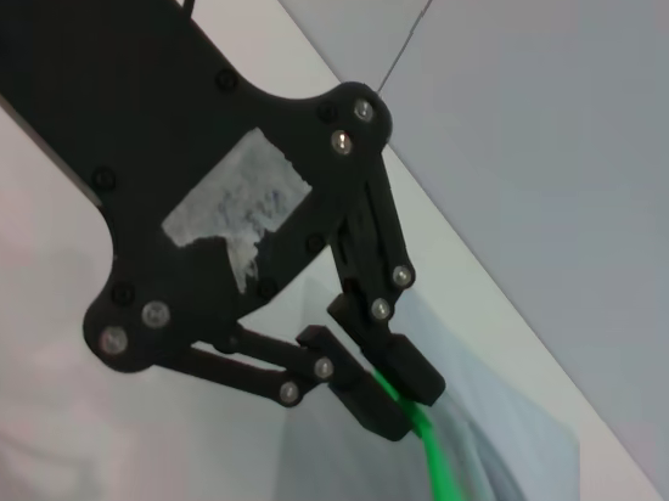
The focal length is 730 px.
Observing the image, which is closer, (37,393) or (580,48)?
(37,393)

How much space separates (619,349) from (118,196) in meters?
0.404

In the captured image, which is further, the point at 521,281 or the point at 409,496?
the point at 521,281

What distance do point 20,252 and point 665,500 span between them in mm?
400

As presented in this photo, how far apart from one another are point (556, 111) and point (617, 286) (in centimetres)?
11.5

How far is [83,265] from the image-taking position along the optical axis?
0.366 m

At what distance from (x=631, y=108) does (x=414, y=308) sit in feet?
0.578

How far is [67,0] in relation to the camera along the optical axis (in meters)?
0.122

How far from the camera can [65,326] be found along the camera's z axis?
33.8 centimetres

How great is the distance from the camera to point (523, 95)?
0.478m

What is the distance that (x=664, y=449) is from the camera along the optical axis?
452 mm

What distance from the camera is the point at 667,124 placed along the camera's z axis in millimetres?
406

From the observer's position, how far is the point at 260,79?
0.566 m

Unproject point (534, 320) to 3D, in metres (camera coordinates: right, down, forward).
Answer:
(0.140, 0.049, 0.514)

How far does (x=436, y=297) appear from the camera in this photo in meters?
0.494

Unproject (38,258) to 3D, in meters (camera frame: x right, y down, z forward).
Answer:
(-0.141, 0.004, 0.358)

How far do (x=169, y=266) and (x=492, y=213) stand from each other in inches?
16.45

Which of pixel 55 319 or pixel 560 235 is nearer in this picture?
pixel 55 319

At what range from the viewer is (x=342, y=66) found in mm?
626

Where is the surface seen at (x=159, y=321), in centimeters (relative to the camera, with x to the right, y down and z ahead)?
(-3.2, 1.3, 13.6)

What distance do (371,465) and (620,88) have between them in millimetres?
254
